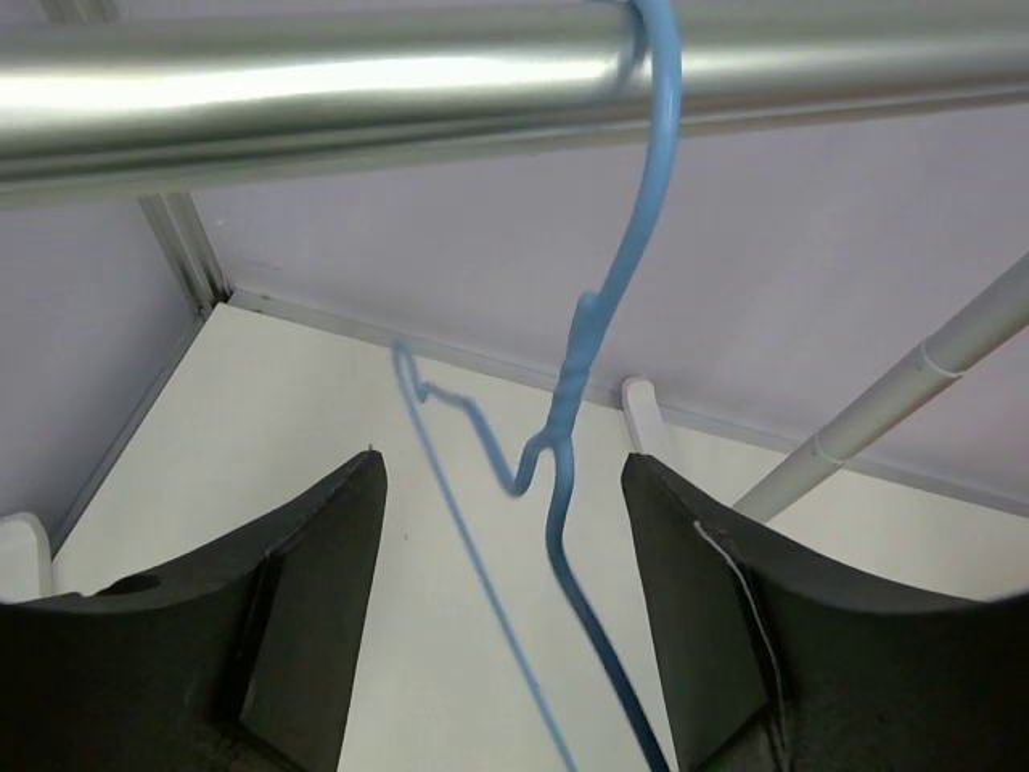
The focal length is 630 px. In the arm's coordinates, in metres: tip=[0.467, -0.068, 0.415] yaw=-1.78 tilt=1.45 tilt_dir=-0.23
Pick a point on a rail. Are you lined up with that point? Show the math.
Rail: pixel (290, 89)
Where the gripper would land if lowered vertically: (440, 698)
Error right in the picture ~ -0.040 m
Error up in the picture ~ 0.009 m
Picture right, in the arm's axes = (cos(yaw), sin(yaw)) = (cos(-1.78), sin(-1.78)) = (-0.208, -0.978)
Picture up, in the arm's axes = (-sin(yaw), cos(yaw)) = (0.978, -0.208)
Move = error right * picture right + error up * picture up = -0.040 * (-0.208, -0.978) + 0.009 * (0.978, -0.208) = (0.017, 0.037) m
New position = tip + move = (0.467, -0.068) + (0.017, 0.037) = (0.484, -0.031) m
Distance to move = sqrt(0.017**2 + 0.037**2) = 0.041 m
Lined up (within 0.02 m)? 0.041 >= 0.02, so no
